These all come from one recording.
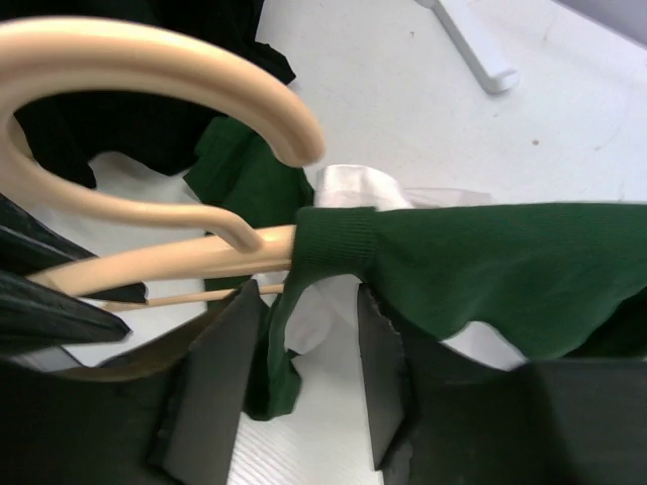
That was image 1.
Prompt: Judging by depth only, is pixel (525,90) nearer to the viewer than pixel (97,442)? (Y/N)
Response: N

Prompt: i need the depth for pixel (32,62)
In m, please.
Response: It's roughly 0.059 m from the lens.

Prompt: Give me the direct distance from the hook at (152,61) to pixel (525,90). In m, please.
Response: Roughly 0.532 m in a straight line.

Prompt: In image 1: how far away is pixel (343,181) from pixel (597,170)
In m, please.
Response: My estimate is 0.318 m.

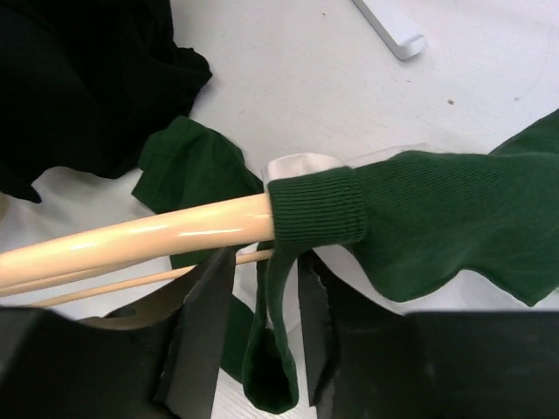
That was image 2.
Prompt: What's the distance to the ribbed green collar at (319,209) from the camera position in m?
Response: Maybe 0.115 m.

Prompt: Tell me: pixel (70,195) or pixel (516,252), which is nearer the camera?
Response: pixel (516,252)

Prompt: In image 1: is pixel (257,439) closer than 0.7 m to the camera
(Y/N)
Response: Y

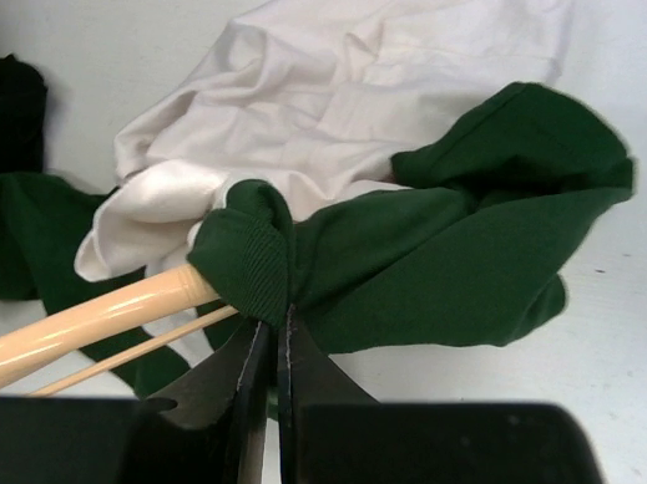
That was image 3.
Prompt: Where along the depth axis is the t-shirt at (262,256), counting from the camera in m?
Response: 0.138 m or so.

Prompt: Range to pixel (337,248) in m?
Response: Somewhere near 0.196 m.

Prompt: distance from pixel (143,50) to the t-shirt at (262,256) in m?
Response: It's about 0.376 m.

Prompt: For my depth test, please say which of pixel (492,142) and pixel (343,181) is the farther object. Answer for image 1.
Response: Probably pixel (492,142).

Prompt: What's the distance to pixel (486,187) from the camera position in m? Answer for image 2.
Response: Depth: 0.128 m.

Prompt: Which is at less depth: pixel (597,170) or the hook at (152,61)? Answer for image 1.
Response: Pretty sure it's the hook at (152,61).

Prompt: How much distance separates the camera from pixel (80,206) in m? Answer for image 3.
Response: I'd estimate 0.391 m.

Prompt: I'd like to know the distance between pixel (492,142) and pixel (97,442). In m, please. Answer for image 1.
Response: About 0.489 m.

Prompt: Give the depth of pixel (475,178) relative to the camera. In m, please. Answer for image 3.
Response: It's roughly 0.239 m from the lens.

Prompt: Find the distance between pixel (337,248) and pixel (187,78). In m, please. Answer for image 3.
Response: About 0.276 m, straight-line.

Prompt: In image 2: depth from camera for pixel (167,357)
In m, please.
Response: Approximately 0.062 m.

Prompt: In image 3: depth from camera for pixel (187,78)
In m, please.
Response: Maybe 0.404 m.

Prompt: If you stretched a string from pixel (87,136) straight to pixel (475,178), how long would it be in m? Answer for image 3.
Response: It comes to 0.350 m.

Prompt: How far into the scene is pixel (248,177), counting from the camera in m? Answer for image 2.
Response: About 0.395 m.

